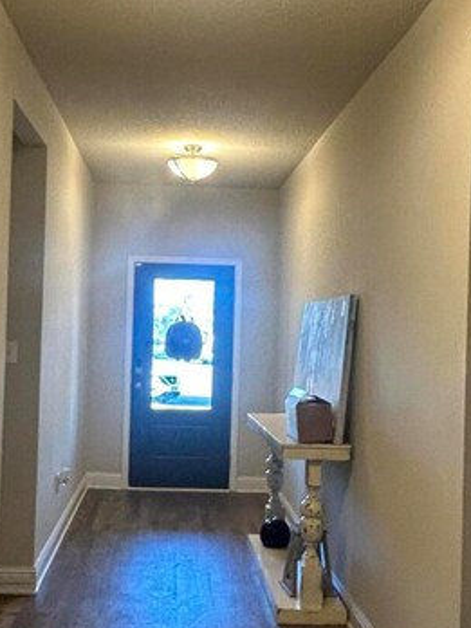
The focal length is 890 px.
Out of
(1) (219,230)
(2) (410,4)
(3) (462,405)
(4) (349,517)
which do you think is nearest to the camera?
(3) (462,405)

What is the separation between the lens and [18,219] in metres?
4.58

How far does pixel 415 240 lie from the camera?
3.37 metres

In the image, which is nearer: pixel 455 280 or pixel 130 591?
pixel 455 280

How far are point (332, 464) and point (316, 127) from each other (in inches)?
76.4

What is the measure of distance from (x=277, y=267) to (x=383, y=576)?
4200 millimetres

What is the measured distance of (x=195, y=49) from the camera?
3790mm

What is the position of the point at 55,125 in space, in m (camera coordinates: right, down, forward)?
(-0.98, -1.02, 4.83)

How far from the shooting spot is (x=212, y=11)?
11.0 feet

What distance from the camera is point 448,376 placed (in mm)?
2910

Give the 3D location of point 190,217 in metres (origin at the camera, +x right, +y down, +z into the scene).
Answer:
(-0.39, -0.82, 7.62)

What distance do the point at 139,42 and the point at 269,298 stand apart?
4150mm

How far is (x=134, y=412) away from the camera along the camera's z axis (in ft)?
24.9

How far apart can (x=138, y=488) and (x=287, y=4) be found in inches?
202

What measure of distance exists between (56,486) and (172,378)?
90.4 inches

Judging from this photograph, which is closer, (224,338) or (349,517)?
(349,517)

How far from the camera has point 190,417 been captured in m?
7.62

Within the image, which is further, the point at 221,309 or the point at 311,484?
the point at 221,309

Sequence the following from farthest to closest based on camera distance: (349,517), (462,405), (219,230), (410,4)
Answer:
1. (219,230)
2. (349,517)
3. (410,4)
4. (462,405)

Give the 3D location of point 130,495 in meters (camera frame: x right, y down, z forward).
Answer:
(-0.86, 1.49, 7.28)

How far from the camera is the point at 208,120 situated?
16.6ft

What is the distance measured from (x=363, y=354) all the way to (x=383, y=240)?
2.01 feet

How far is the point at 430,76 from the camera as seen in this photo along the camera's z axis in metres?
3.22
